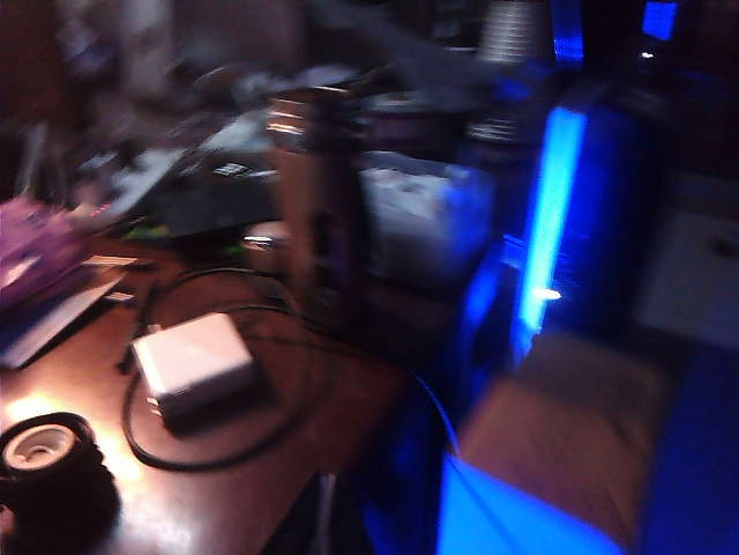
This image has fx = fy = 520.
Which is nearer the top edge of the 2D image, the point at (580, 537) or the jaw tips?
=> the jaw tips
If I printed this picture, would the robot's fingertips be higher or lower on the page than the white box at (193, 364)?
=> lower
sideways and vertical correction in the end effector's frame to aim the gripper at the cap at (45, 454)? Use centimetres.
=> 21.2 left, 19.9 down
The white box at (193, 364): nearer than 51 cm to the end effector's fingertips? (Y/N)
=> Y
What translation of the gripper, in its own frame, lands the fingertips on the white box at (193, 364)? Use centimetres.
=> 14.6 left, 20.4 down, 26.3 forward
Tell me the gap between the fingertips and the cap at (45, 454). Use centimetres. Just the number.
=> 33.5
